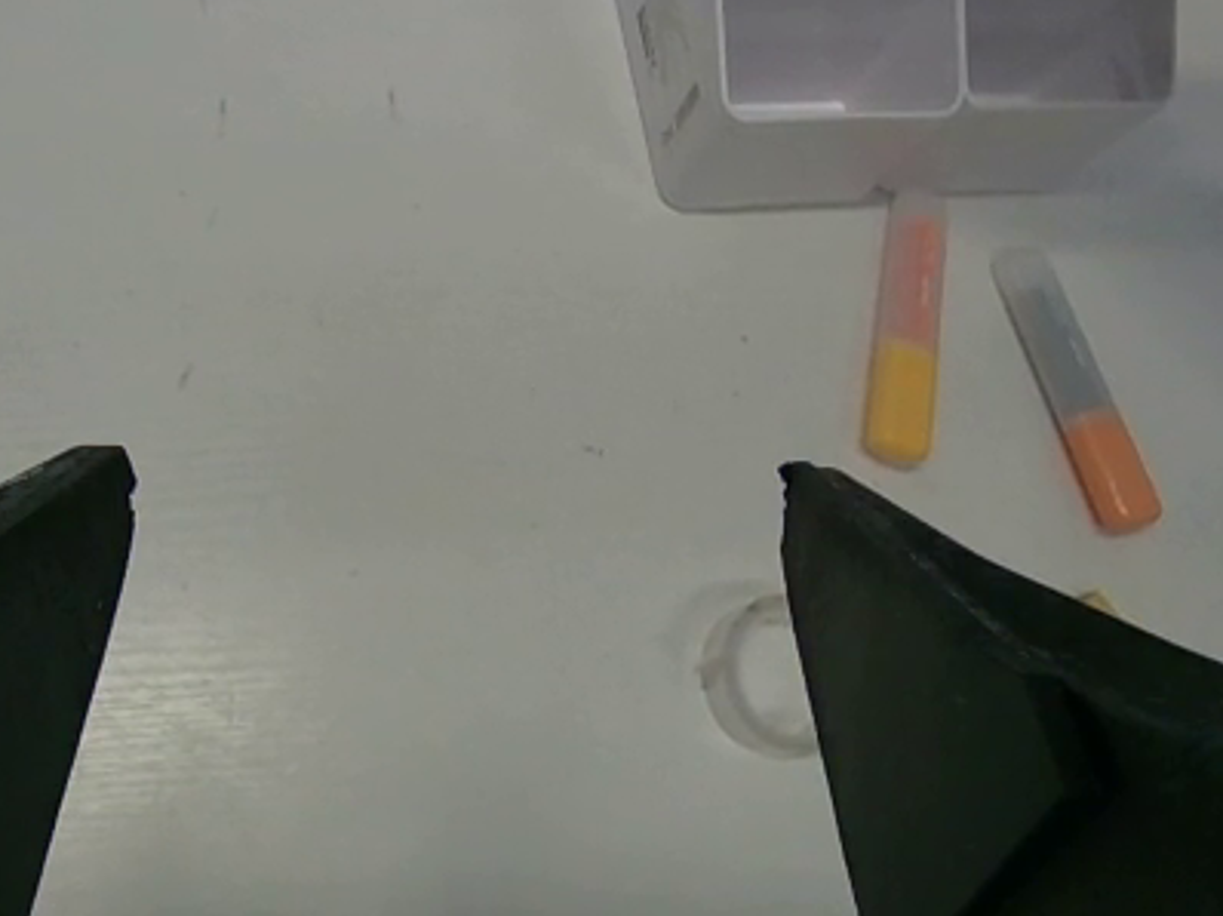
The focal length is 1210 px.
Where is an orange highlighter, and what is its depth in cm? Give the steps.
Pixel: (1101, 447)
Opposite edges: (1011, 253), (1137, 530)
Apparent size = sqrt((1137 - 1011)**2 + (530 - 253)**2) = 304 px
Physical size ~ 11.7 cm
Distance = focal length * physical size / apparent size = 1210 * 11.7 / 304 = 46.6 cm
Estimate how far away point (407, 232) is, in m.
0.442
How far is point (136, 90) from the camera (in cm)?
44.0
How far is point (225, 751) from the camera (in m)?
0.366
